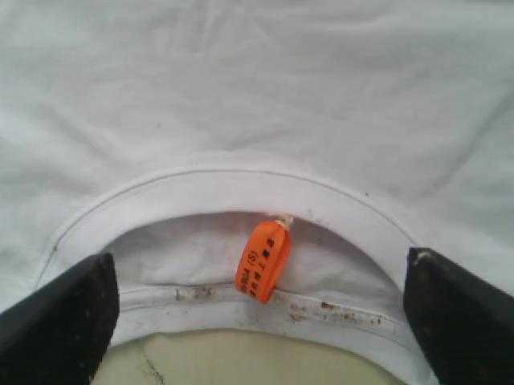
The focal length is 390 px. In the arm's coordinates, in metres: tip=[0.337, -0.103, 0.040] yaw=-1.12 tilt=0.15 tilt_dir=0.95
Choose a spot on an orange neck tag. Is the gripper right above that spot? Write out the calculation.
Orange neck tag: at (263, 260)
Where the gripper would land: (265, 237)
Offset right in the picture ≈ -0.001 m
Offset up in the picture ≈ -0.009 m
Picture right, in the arm's axes = (cos(yaw), sin(yaw)) = (cos(-1.12), sin(-1.12)) = (0.436, -0.900)
Picture up, in the arm's axes = (-sin(yaw), cos(yaw)) = (0.900, 0.436)
Move = offset right × picture right + offset up × picture up = -0.001 × (0.436, -0.900) + (-0.009) × (0.900, 0.436) = (-0.009, -0.003) m
Goal = tip + move = (0.337, -0.103) + (-0.009, -0.003) = (0.328, -0.106) m
Distance to move = √((-0.009)² + (-0.003)²) = 0.009 m
Lined up (within 0.02 m)? 0.009 < 0.02, so yes
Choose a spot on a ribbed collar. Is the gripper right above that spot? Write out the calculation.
Ribbed collar: at (242, 188)
Where the gripper would land: (265, 237)
Offset right in the picture ≈ -0.011 m
Offset up in the picture ≈ 0.016 m
Picture right, in the arm's axes = (cos(yaw), sin(yaw)) = (cos(-1.12), sin(-1.12)) = (0.436, -0.900)
Picture up, in the arm's axes = (-sin(yaw), cos(yaw)) = (0.900, 0.436)
Move = offset right × picture right + offset up × picture up = -0.011 × (0.436, -0.900) + 0.016 × (0.900, 0.436) = (0.010, 0.017) m
Goal = tip + move = (0.337, -0.103) + (0.010, 0.017) = (0.347, -0.086) m
Distance to move = √(0.010² + 0.017²) = 0.01972 m
Lined up (within 0.02 m)? 0.01972 < 0.02, so yes
